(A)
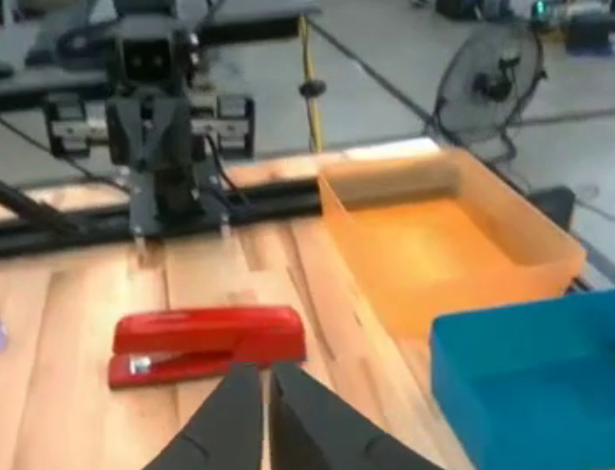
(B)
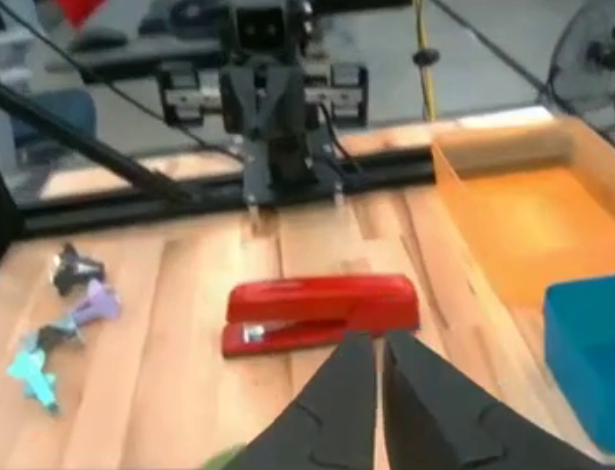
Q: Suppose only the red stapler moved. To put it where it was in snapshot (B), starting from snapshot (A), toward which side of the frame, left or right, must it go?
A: right
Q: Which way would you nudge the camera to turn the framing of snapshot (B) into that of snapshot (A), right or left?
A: right
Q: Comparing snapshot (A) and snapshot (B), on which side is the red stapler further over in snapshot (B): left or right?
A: right
